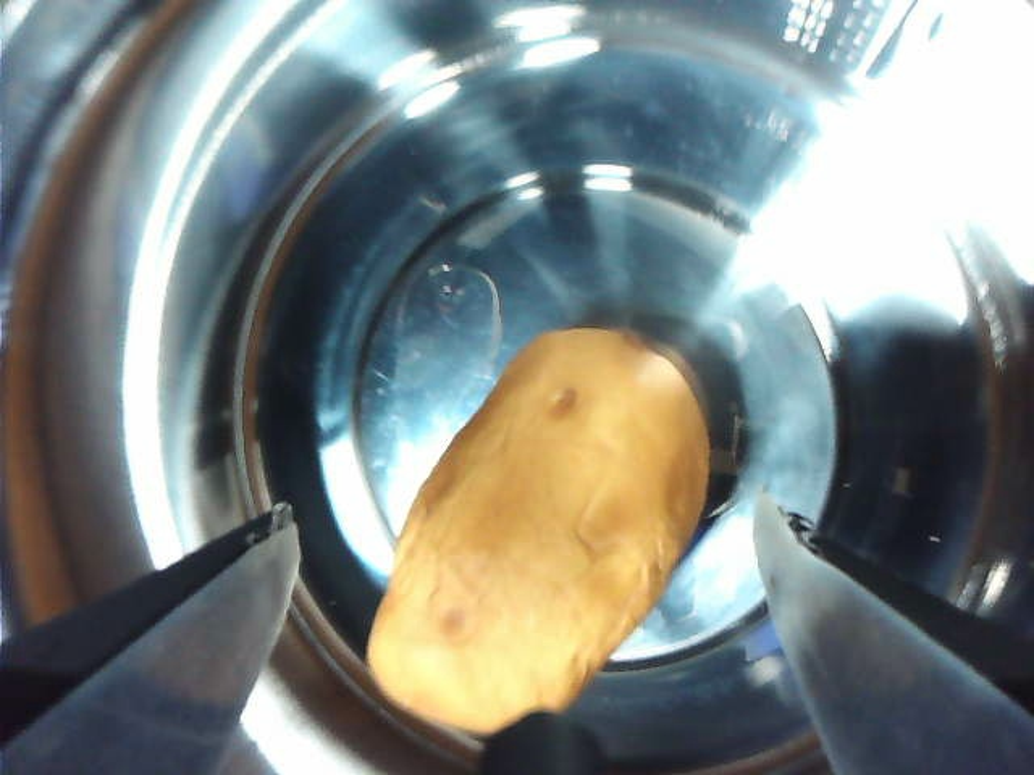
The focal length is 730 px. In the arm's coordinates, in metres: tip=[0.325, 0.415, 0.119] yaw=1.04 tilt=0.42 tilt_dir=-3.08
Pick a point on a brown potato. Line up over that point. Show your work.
Brown potato: pixel (550, 517)
Where the gripper would land: (529, 525)
Offset right in the image ≈ 0.004 m
Offset up in the image ≈ 0.003 m
Image right, in the arm's axes = (cos(yaw), sin(yaw)) = (cos(1.04), sin(1.04)) = (0.506, 0.862)
Image up, in the arm's axes = (-sin(yaw), cos(yaw)) = (-0.862, 0.506)
Move = offset right × image right + offset up × image up = 0.004 × (0.506, 0.862) + 0.003 × (-0.862, 0.506) = (-0.001, 0.005) m
Goal = tip + move = (0.325, 0.415) + (-0.001, 0.005) = (0.324, 0.420) m
Length of the move = √((-0.001)² + 0.005²) = 0.005 m
Already lined up (within 0.02 m)? 0.005 < 0.02, so yes
